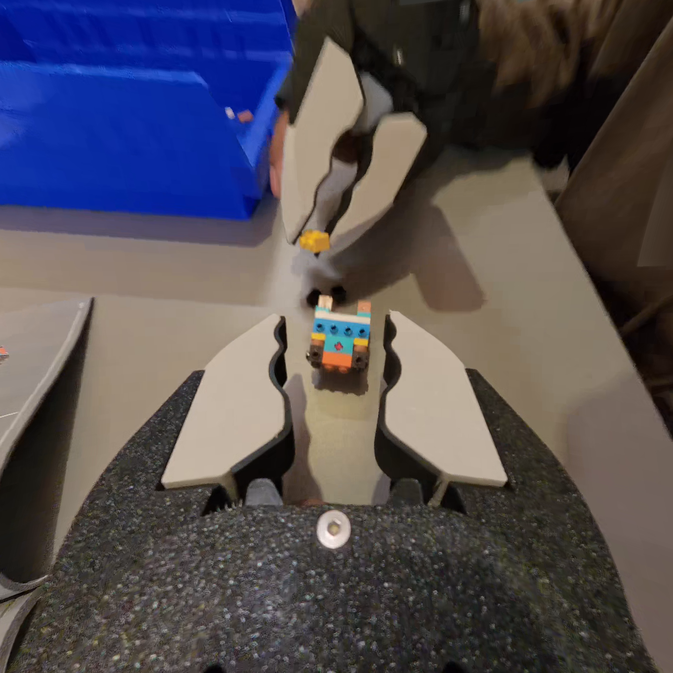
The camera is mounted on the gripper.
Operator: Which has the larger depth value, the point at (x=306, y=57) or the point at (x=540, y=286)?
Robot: the point at (x=540, y=286)
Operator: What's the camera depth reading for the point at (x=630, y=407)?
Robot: approx. 175 mm
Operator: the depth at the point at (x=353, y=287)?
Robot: approx. 217 mm
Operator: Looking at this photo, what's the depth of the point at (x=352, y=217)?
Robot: approx. 163 mm
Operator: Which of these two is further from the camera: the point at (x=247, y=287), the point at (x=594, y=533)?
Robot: the point at (x=247, y=287)
